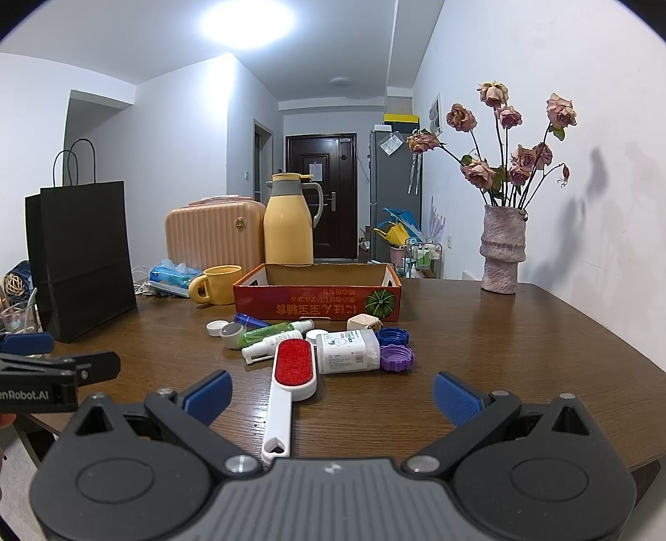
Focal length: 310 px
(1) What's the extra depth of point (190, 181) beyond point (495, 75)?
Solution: 1.84 metres.
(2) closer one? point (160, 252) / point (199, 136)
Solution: Point (199, 136).
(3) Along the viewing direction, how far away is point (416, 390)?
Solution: 0.37 metres.
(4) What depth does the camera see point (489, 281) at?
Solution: 0.78 metres.
